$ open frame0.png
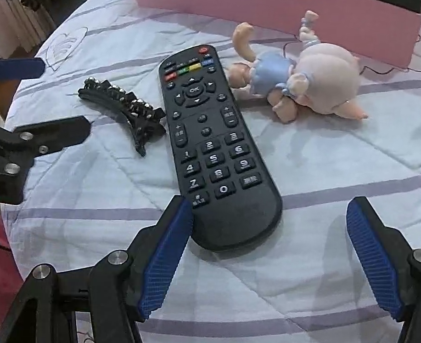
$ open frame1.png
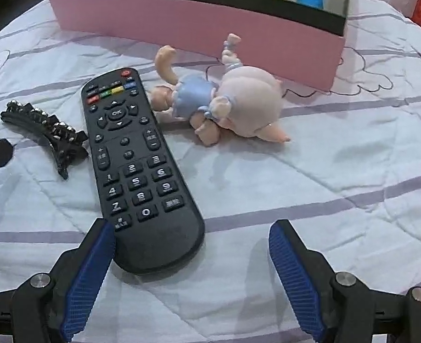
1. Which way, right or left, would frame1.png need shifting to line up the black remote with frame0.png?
right
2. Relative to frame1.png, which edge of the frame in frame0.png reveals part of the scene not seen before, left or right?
left
